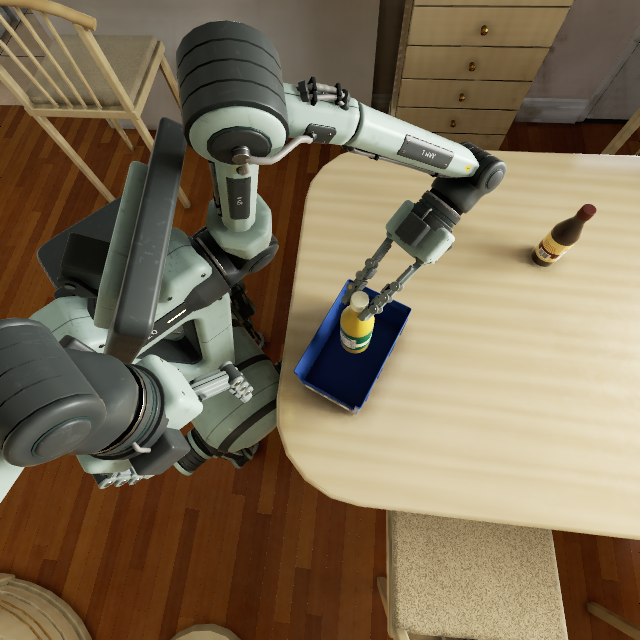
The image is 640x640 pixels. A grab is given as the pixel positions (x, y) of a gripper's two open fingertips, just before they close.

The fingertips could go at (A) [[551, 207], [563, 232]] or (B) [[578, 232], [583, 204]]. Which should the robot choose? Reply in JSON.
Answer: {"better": "B", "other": "misses"}

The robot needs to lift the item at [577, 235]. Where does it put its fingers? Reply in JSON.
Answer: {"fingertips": [[567, 217], [592, 222]]}

